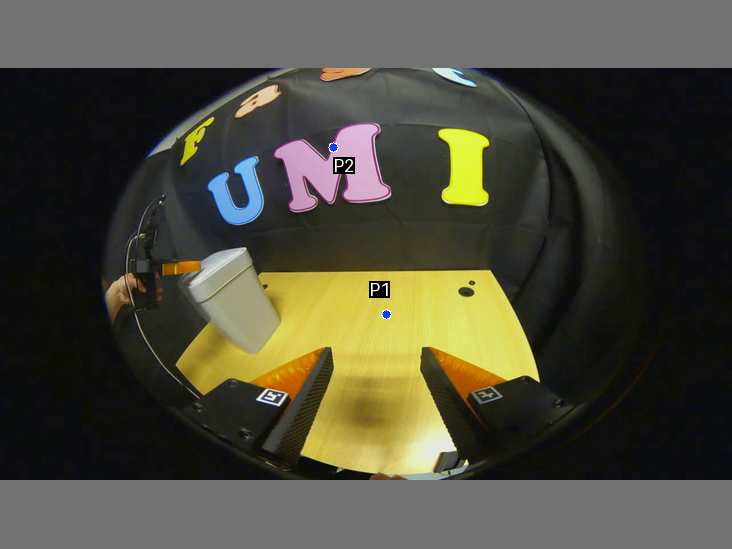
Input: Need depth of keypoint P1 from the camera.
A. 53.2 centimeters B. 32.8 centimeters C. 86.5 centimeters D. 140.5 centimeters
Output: A
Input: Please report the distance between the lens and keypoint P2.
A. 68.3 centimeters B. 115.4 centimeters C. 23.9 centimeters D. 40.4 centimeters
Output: D
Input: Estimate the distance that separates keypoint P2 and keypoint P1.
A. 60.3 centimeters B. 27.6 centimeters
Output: A
